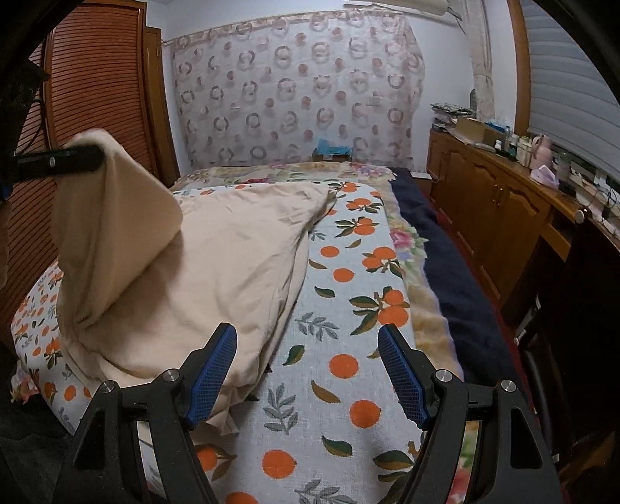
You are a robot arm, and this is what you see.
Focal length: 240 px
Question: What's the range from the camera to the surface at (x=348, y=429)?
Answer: 127 mm, roughly.

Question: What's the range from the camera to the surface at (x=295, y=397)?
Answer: 148 mm, roughly.

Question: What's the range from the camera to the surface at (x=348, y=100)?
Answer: 1708 mm, roughly.

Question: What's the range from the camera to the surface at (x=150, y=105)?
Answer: 1007 mm, roughly.

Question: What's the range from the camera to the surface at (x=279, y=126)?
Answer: 1882 mm, roughly.

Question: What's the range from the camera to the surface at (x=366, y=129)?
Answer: 1811 mm, roughly.

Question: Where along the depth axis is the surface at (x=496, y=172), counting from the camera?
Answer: Maybe 976 mm.

